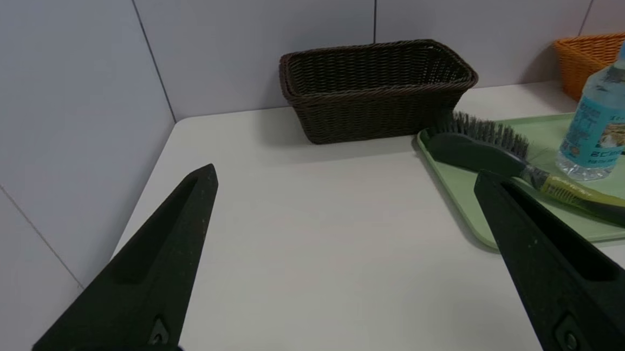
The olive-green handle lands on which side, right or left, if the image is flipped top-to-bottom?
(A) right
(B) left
A

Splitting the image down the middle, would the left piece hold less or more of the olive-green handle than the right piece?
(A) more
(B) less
B

